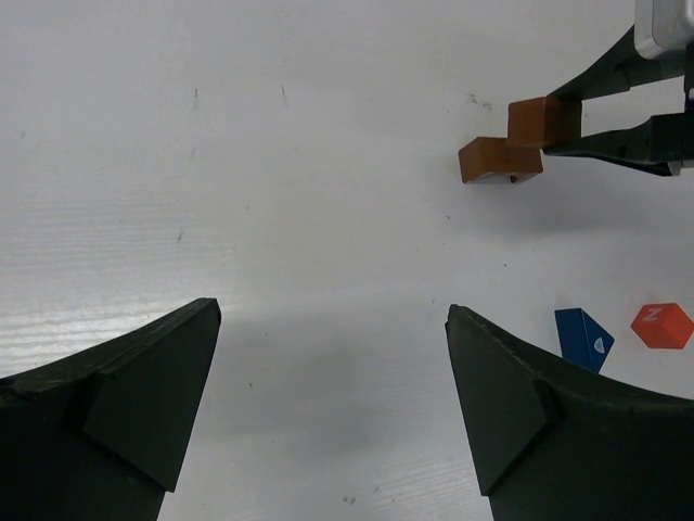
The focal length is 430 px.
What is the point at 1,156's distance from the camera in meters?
0.26

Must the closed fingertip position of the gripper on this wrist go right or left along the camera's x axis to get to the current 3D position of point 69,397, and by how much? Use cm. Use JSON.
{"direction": "left", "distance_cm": 4.1}

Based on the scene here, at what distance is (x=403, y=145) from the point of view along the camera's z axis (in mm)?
347

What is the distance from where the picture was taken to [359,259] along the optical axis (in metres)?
0.32

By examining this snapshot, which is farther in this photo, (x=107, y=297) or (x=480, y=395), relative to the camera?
(x=107, y=297)

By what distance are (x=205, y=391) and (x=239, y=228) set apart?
11.1 cm

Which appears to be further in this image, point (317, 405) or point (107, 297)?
point (317, 405)

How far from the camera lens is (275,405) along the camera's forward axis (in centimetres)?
28.5

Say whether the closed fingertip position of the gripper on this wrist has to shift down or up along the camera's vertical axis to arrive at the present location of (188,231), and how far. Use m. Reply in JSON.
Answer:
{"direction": "up", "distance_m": 0.039}

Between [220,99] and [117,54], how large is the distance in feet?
0.24

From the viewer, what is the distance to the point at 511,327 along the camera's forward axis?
0.35 metres

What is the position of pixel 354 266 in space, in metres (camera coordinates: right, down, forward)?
(0.005, 0.001, 0.317)

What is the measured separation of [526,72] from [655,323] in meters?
0.25

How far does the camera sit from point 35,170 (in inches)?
10.48

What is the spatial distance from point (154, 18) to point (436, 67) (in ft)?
0.74

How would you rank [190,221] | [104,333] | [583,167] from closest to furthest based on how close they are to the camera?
[104,333] < [190,221] < [583,167]

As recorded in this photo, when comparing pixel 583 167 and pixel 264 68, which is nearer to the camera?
pixel 264 68

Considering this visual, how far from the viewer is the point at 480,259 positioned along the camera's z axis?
13.78 inches

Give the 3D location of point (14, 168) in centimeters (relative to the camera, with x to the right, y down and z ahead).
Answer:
(-20.8, -6.0, 26.3)

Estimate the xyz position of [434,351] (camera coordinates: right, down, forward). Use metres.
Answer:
(0.066, 0.066, 0.324)

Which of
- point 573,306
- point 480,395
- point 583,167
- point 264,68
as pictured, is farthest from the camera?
point 583,167

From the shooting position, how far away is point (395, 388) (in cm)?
31.1

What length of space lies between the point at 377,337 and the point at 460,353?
184mm

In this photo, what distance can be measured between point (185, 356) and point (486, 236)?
0.29 m

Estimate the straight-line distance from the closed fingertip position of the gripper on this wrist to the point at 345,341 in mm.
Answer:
161

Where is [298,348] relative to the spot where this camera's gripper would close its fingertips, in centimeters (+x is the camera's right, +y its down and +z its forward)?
(-2.7, 4.2, 14.6)

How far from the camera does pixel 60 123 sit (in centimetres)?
27.5
